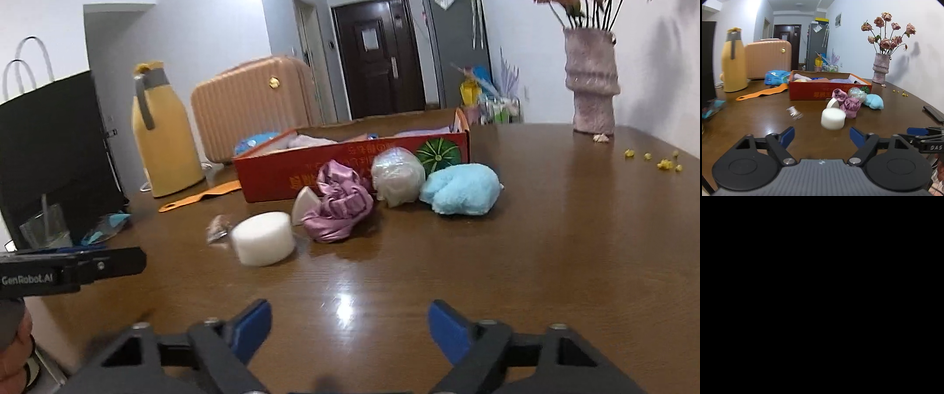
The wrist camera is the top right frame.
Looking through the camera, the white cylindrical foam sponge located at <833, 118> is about 25.5 cm away.
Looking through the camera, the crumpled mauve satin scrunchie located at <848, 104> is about 33.0 cm away.
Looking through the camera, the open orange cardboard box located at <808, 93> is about 39.0 cm away.
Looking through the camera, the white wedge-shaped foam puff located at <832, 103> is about 33.6 cm away.
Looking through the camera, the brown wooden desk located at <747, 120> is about 25.2 cm away.
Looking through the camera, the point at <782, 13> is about 331.5 cm away.
